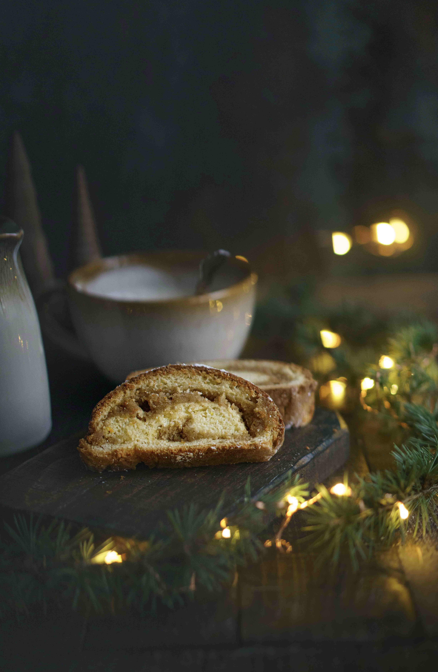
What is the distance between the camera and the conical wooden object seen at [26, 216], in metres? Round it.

0.58 m

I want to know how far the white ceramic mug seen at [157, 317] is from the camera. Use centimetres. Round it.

51 cm

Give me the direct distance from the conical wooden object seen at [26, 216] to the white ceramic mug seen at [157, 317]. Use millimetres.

141 mm

